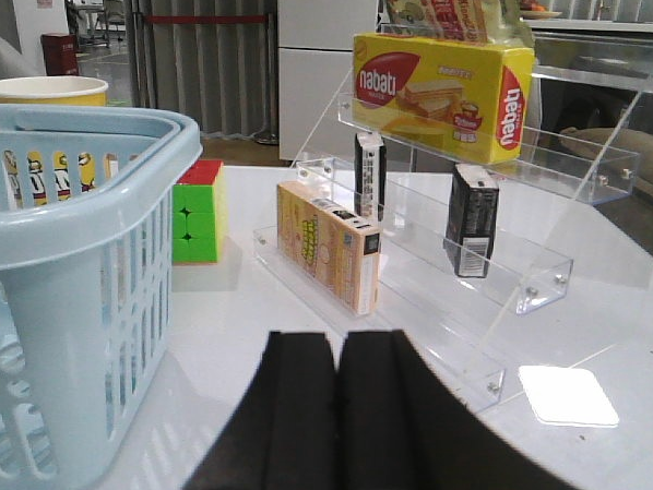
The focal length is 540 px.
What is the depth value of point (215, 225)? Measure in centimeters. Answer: 56.4 cm
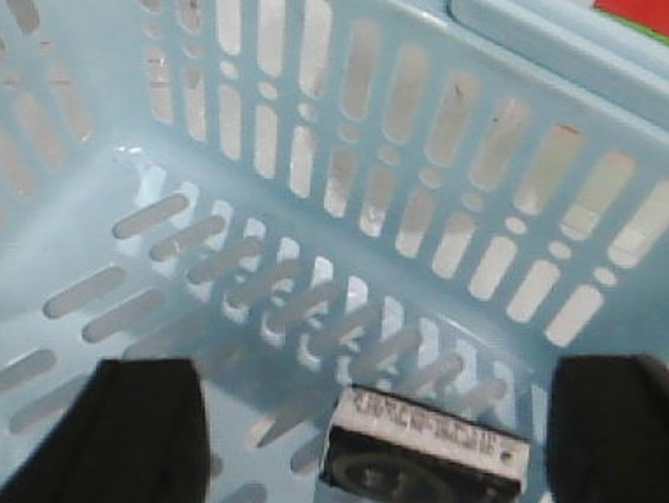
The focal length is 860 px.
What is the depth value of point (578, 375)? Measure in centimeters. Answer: 10.8 cm
